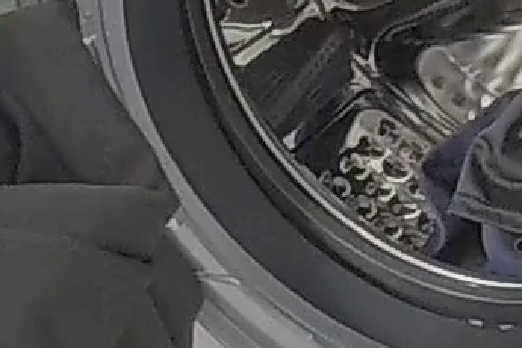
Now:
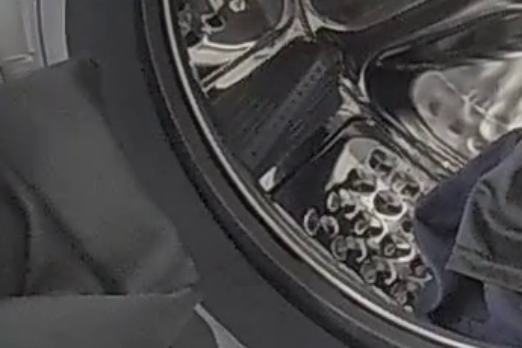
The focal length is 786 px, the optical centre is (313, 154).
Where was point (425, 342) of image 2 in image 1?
[428, 275]
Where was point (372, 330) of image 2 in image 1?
[380, 265]
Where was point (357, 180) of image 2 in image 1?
[368, 146]
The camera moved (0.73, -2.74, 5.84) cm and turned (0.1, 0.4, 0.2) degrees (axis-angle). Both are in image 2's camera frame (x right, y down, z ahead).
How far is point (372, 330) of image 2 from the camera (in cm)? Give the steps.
Match in image 1: (380, 265)
Lens distortion: small
With the camera's turn undone = (380, 265) rotated by (-0.1, -0.4, -0.2) degrees = (375, 266)
Disparity in y = 266 - 330 = -64 px
Pixels from centre = 266 - 154 = 112 px
Depth = (focal length * move down - pixels from centre * move ahead) / disparity = (786 * (-2.74) - 112 * 5.84) / (-64) = (-2153.64 - 654.08) / (-64) = -2807.72 / (-64) = 43.9 cm
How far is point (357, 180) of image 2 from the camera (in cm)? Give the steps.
Match in image 1: (368, 146)
Lens distortion: small
With the camera's turn undone = (368, 146) rotated by (-0.1, -0.4, -0.2) degrees = (362, 147)
Disparity in y = 147 - 180 = -33 px
Pixels from centre = 147 - 154 = -7 px
Depth = (focal length * move down - pixels from centre * move ahead) / disparity = (786 * (-2.74) - (-7) * 5.84) / (-33) = (-2153.64 - (-40.88)) / (-33) = -2112.76 / (-33) = 64.0 cm
